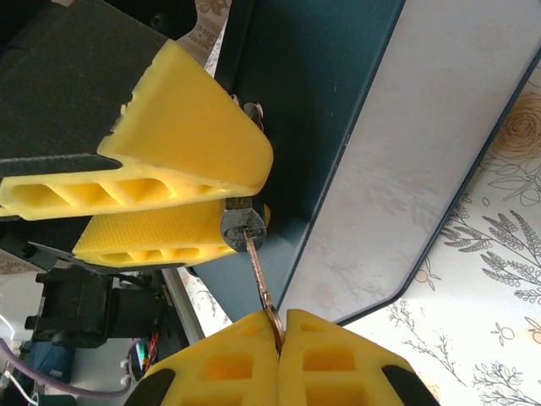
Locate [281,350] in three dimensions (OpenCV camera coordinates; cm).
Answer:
(0.2, 3.1, 6.9)

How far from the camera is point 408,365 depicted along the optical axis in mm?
64

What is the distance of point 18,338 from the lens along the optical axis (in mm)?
333

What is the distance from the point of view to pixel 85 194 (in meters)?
0.076

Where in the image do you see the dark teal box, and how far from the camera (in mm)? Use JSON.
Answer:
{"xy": [321, 101], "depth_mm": 101}

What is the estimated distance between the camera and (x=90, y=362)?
608mm

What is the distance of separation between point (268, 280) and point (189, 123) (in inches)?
2.88

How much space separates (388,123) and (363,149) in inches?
0.51

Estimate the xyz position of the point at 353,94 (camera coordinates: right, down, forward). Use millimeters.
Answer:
(23, -30, 92)

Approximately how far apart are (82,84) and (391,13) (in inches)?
3.03

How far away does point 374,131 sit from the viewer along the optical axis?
0.105 m

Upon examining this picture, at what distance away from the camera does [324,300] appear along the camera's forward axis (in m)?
0.145

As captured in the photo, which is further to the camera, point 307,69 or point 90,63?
point 307,69

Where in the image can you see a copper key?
[258,271]

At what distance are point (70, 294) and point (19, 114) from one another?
362mm

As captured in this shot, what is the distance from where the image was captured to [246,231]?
0.095 meters

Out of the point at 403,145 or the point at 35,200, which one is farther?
the point at 403,145

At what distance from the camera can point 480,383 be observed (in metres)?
0.170

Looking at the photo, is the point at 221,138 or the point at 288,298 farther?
the point at 288,298
